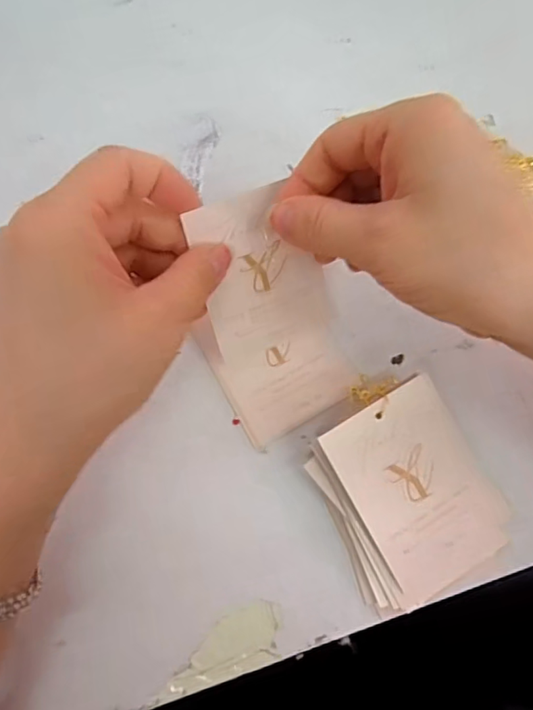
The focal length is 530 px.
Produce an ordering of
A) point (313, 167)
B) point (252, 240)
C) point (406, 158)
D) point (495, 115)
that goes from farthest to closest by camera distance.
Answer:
1. point (495, 115)
2. point (252, 240)
3. point (313, 167)
4. point (406, 158)

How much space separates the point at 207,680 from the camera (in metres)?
0.242

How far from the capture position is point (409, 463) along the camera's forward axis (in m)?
0.246

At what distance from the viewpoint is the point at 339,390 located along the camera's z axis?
27.1cm

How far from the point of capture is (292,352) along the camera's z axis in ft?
0.905

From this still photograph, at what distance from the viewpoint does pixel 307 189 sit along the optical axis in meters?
0.210

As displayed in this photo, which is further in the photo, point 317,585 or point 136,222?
point 317,585

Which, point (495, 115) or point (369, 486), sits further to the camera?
point (495, 115)

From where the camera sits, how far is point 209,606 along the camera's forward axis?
251mm

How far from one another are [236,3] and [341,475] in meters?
0.301

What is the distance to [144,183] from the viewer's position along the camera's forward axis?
0.661 ft

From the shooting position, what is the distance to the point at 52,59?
326mm

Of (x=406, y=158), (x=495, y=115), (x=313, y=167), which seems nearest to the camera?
(x=406, y=158)

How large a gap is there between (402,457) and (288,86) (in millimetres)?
229

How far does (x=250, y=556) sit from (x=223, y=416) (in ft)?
0.222

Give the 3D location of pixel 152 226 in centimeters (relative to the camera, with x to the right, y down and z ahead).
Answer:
(-4.8, -5.4, 21.8)

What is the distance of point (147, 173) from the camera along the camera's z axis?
20.0 cm

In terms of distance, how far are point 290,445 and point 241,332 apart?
0.062m

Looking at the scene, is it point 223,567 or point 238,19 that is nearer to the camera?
point 223,567

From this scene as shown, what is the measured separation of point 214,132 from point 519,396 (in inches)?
8.87

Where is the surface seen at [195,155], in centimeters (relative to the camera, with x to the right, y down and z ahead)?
(-4.2, -11.8, 30.8)

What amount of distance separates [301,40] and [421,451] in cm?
26.1

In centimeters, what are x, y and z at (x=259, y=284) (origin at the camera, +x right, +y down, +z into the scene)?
(-0.3, -3.3, 24.8)
